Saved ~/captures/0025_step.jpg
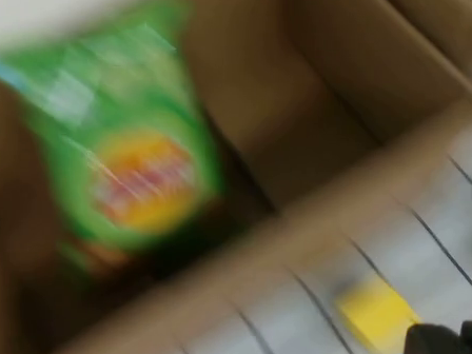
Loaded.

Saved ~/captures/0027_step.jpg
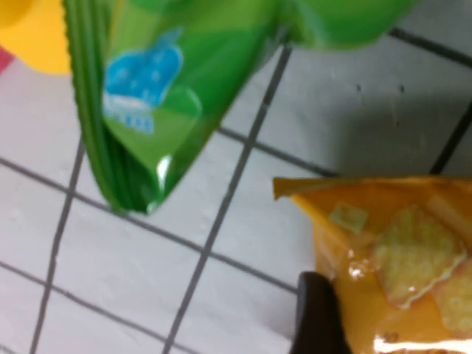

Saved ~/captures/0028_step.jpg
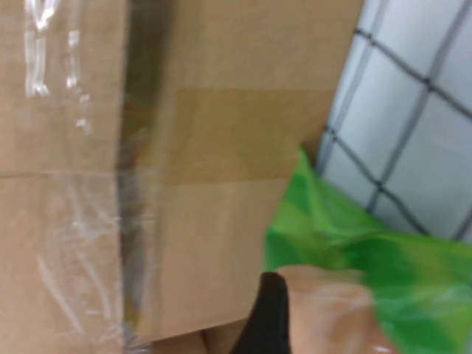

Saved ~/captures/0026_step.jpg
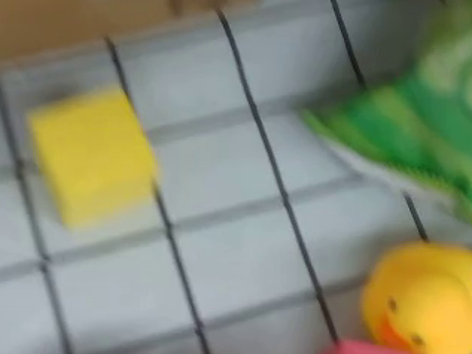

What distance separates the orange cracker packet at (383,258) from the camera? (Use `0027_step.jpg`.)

Depth: 94 millimetres.

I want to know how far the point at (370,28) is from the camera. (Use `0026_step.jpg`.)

Roughly 412 millimetres from the viewpoint.

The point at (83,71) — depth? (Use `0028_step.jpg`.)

Close to 151 millimetres.

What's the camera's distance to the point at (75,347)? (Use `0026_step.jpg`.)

Its depth is about 335 millimetres.

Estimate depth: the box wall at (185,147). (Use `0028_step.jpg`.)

Its depth is about 189 millimetres.

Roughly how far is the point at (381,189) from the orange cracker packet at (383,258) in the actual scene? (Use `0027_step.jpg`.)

It's about 15 millimetres.

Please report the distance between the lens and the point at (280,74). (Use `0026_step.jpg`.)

Roughly 396 millimetres from the viewpoint.

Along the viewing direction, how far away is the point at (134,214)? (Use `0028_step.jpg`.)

The camera is 199 millimetres from the point at (134,214).

